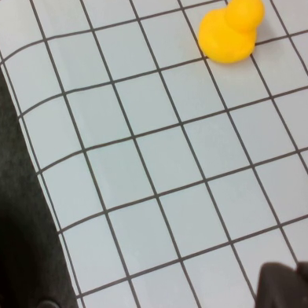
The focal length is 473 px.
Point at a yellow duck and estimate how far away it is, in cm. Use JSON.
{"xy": [232, 30], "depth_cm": 37.6}
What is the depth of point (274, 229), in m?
0.358
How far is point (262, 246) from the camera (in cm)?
35.4
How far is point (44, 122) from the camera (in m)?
0.360
